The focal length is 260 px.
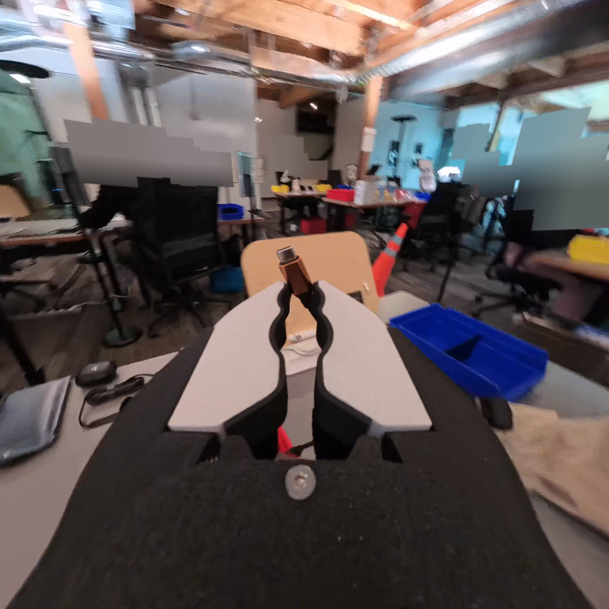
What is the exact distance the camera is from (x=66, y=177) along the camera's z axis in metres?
1.389

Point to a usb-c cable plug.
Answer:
[294,274]

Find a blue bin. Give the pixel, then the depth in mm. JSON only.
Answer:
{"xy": [471, 349], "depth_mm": 694}

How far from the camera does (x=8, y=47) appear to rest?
349.1 cm

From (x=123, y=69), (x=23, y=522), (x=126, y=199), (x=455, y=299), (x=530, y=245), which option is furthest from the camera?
(x=123, y=69)

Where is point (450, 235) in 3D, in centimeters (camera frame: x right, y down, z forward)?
(191.5, -90.3, 334.3)

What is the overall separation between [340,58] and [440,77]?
6.500 feet

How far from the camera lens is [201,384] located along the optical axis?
2.87 inches

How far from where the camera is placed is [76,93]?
4.262 meters

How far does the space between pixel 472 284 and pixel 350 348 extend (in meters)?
3.336

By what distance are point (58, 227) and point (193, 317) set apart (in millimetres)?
1183

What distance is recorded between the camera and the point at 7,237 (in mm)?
1695

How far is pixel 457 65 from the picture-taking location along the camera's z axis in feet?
13.041

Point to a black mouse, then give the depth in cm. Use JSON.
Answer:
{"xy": [96, 372], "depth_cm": 58.9}

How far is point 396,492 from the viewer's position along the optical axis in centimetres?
4.8

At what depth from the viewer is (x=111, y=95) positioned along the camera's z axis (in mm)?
4464

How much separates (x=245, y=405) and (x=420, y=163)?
16.036ft

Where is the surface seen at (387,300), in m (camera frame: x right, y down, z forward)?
(0.330, -0.016, 1.012)

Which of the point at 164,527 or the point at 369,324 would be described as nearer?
the point at 164,527

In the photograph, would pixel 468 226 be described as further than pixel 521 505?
Yes
